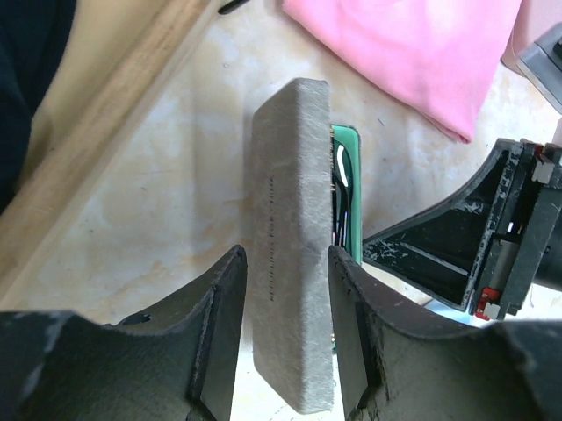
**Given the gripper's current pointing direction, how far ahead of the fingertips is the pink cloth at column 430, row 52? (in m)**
That'd be 0.193 m.

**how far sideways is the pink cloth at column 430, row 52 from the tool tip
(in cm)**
Approximately 11.3 cm right.

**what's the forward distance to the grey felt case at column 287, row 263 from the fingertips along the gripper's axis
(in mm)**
Close to 6 mm.

